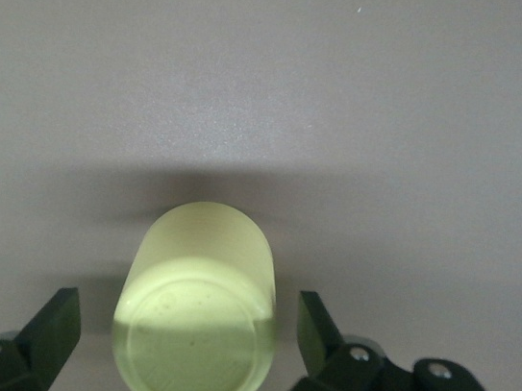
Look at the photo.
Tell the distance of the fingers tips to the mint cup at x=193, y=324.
Around 4.3 centimetres
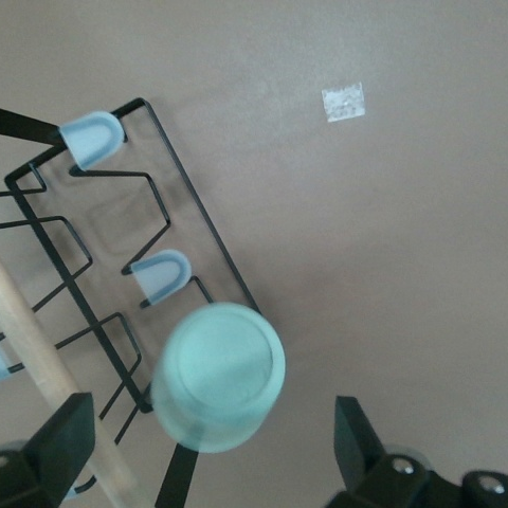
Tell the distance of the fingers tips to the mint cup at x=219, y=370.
Around 4.5 centimetres
